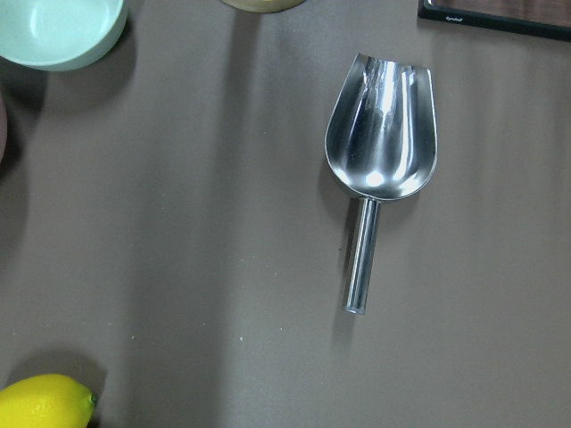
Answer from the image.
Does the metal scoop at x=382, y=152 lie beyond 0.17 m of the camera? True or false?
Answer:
True
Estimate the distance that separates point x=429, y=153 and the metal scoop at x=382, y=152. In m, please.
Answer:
0.039 m
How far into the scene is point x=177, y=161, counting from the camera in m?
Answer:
0.383 m
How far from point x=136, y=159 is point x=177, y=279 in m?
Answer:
0.118 m
